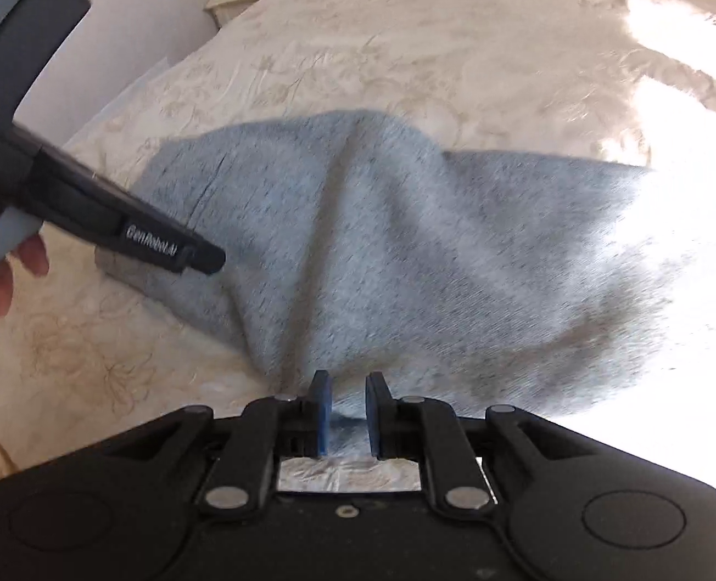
**Can you see the embroidered bedspread? (Y/N)**
Y

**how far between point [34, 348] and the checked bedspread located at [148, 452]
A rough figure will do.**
Not in frame

**does point [582, 340] sit closer to the lens than point [15, 203] does
(Y/N)**
N

**Give me the depth of point [549, 331]. A rough figure will do.**
212 millimetres

